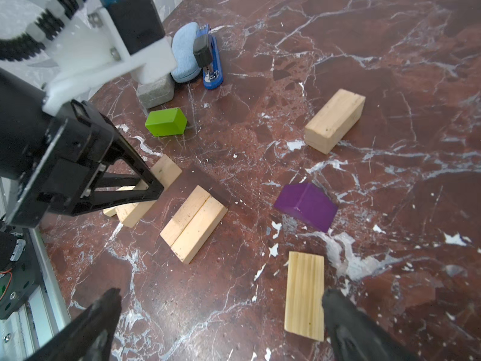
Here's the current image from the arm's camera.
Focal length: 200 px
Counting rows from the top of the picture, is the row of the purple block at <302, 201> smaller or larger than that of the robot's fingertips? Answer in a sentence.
The row number is smaller for the purple block at <302, 201>.
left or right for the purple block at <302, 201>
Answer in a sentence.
Compared with the jaws, the purple block at <302, 201> is off to the right.
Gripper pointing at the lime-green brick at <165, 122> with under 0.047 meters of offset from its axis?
no
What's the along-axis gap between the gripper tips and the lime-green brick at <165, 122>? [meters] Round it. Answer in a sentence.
Only counting the approach direction, the lime-green brick at <165, 122> is forward of the fingertip plane by 0.27 meters.
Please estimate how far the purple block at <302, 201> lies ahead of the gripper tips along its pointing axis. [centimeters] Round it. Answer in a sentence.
The axial distance from the jaws to the purple block at <302, 201> is 10 centimeters.
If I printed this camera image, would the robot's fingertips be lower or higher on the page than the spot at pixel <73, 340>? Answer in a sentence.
In the camera image, the robot's fingertips appear higher than the spot at pixel <73, 340>.
